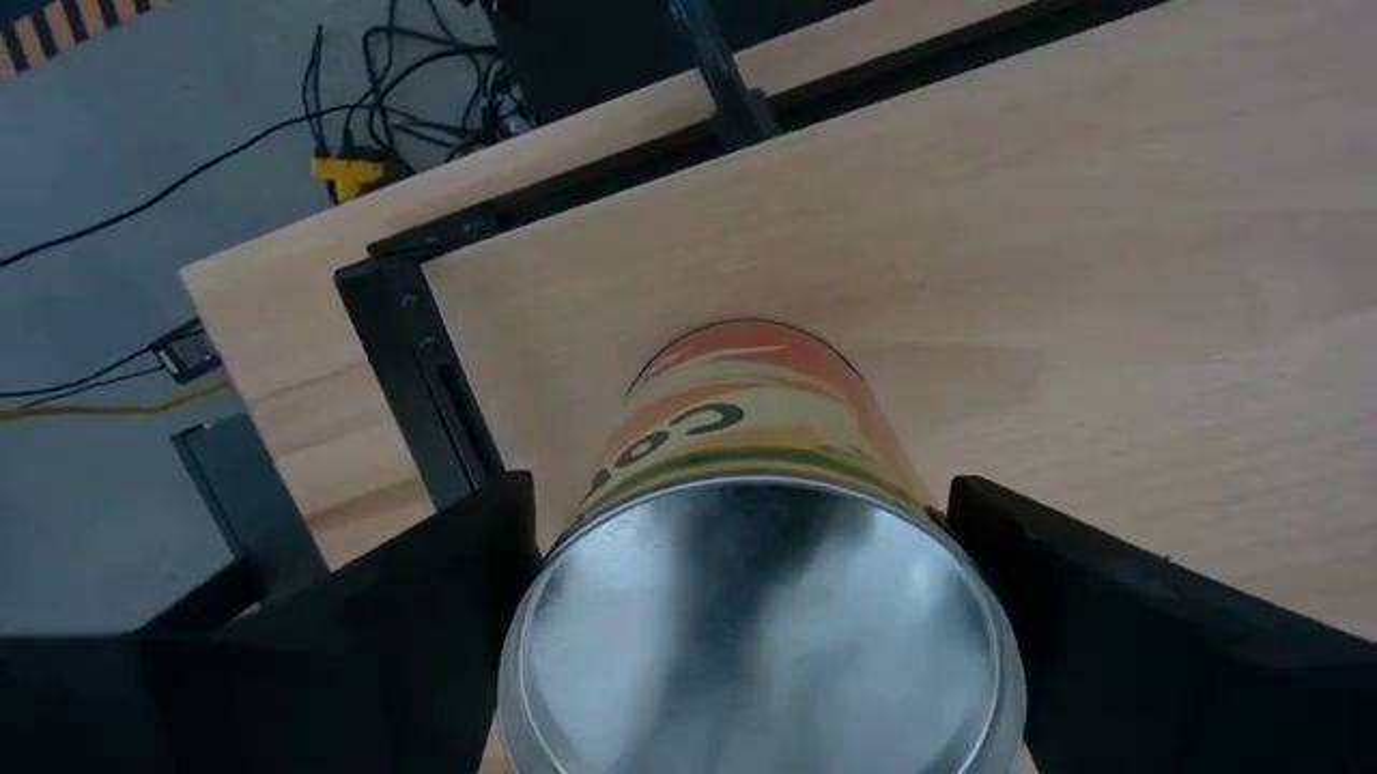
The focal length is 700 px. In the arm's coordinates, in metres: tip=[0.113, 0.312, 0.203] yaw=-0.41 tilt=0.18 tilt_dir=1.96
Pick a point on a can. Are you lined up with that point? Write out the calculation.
Can: at (762, 624)
Where the gripper would land: (757, 515)
Gap right in the image ≈ 0.001 m
Gap up in the image ≈ -0.008 m
Image right, in the arm's axes = (cos(yaw), sin(yaw)) = (cos(-0.41), sin(-0.41)) = (0.917, -0.399)
Image up, in the arm's axes = (-sin(yaw), cos(yaw)) = (0.399, 0.917)
Move = gap right · image right + gap up · image up = 0.001 · (0.917, -0.399) + (-0.008) · (0.399, 0.917) = (-0.002, -0.008) m
Goal = tip + move = (0.113, 0.312) + (-0.002, -0.008) = (0.111, 0.304) m
Length of the move = √((-0.002)² + (-0.008)²) = 0.008 m
Lined up (within 0.02 m)? 0.008 < 0.02, so yes
